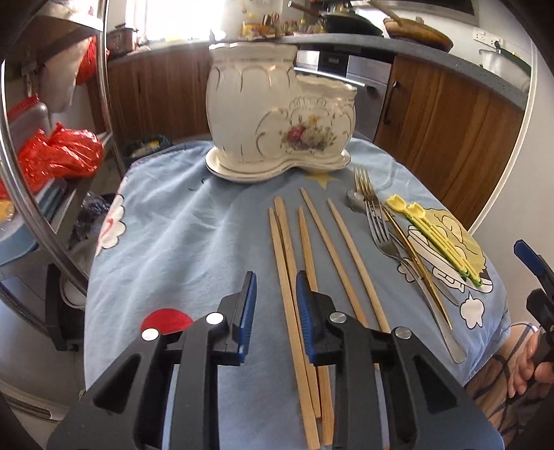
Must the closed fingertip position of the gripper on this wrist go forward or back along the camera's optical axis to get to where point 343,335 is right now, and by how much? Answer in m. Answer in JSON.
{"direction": "back", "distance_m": 0.063}

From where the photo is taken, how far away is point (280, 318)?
13.1 centimetres

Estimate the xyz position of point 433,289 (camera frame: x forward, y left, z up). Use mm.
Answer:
(148, -144, -56)

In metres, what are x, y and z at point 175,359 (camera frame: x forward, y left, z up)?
(0.062, 0.036, -0.049)

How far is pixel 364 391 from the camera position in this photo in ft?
0.138

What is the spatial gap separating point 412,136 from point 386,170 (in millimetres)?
338

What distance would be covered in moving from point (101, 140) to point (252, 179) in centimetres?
64.9

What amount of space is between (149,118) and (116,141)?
0.726 m

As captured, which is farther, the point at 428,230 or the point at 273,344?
the point at 428,230

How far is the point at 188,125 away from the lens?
4.221 ft

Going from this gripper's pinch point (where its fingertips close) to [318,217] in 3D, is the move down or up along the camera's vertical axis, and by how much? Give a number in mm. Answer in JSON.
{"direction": "up", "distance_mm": 44}

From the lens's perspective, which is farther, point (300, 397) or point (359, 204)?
point (359, 204)

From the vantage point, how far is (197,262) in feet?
0.503

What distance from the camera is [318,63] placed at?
0.712m

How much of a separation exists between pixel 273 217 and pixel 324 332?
0.438 feet

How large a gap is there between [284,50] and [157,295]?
0.714 feet

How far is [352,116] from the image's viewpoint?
0.205 metres

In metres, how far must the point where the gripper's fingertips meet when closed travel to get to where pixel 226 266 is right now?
0.042

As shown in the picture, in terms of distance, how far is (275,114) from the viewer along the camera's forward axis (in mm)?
170

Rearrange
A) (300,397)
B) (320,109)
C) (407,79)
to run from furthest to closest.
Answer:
(407,79), (320,109), (300,397)

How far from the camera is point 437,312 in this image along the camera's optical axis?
13.2 cm

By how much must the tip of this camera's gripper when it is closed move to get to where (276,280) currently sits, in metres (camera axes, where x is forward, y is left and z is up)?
(0.021, -0.001, -0.004)

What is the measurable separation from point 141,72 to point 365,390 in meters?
1.553

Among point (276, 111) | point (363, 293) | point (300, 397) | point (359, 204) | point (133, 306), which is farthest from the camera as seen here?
point (359, 204)

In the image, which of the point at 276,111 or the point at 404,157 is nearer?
the point at 276,111

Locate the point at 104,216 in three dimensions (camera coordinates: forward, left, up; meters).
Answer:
(0.661, 0.685, 0.045)

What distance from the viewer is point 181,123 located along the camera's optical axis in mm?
1253
